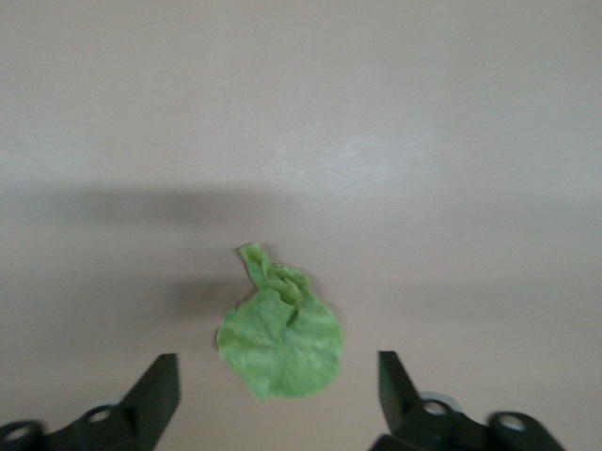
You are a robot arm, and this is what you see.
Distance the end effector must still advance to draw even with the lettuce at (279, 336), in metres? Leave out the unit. 0.149
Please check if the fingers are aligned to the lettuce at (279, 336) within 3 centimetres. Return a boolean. False
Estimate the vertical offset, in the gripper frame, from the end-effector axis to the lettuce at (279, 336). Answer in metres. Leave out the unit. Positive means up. -0.054
